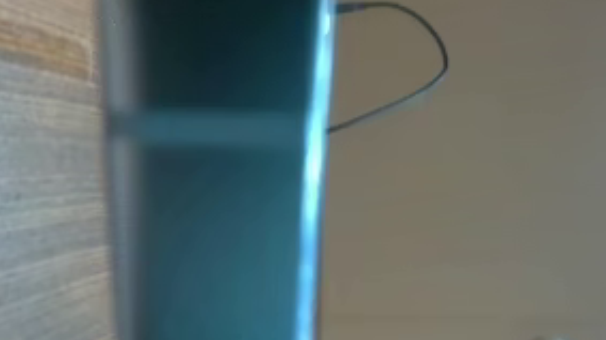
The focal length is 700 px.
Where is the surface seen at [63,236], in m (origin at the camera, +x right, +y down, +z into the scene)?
(-0.100, 0.028, 0.281)

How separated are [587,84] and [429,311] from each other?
1.252 feet

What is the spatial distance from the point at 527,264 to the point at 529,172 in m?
0.127

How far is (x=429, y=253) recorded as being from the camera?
1.021 metres

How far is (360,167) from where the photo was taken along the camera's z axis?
102.6 cm

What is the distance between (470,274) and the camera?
101.5 centimetres

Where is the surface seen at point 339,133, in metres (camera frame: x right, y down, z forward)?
(0.050, -0.054, 1.026)

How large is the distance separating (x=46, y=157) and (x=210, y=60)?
24.0cm

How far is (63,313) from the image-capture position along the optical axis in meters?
0.282

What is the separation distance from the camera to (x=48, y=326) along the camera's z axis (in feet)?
0.889

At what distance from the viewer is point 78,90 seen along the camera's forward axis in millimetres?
292

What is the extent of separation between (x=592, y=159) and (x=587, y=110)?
67 millimetres

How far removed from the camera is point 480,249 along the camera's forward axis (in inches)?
39.77

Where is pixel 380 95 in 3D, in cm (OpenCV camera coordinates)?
(10.8, -10.9, 101.9)

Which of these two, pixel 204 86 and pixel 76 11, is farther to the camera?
pixel 76 11

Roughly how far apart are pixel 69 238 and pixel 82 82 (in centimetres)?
6.8

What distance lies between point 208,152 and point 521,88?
3.264 feet

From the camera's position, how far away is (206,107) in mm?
48

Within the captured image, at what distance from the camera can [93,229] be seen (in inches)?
12.10
